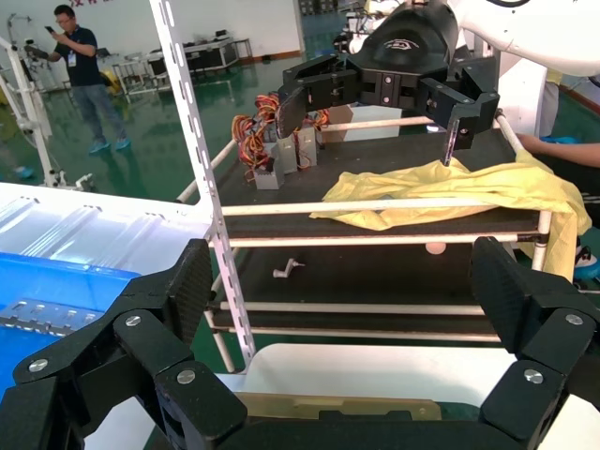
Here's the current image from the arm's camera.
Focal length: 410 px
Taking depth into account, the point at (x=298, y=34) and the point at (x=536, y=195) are 5362 mm apart.
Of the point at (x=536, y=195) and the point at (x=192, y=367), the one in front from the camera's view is the point at (x=192, y=367).
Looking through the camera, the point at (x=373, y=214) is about 1193 mm away.
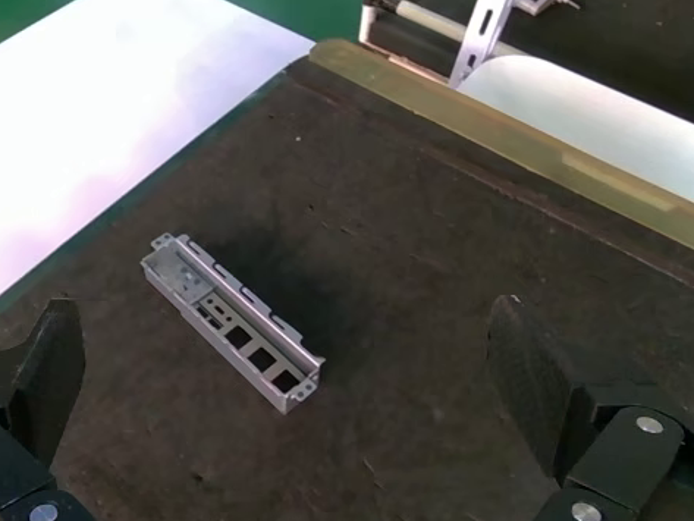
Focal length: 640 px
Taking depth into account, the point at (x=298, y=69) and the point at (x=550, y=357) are 439 mm apart.
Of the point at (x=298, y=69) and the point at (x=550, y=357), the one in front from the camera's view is the point at (x=550, y=357).
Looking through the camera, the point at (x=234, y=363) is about 361 mm away.
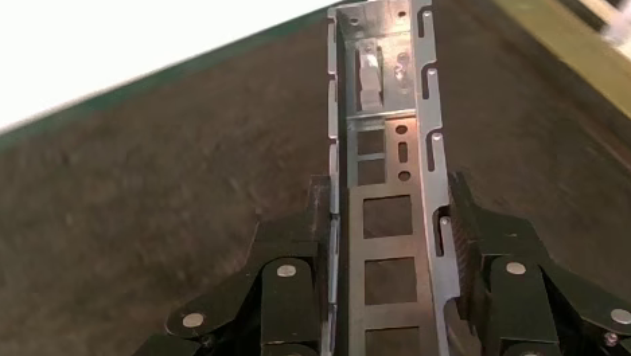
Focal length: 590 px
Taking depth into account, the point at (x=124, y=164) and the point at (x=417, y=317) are 188 mm apart.
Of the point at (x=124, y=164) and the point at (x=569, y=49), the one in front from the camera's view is the point at (x=124, y=164).
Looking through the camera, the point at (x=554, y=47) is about 360 mm away.
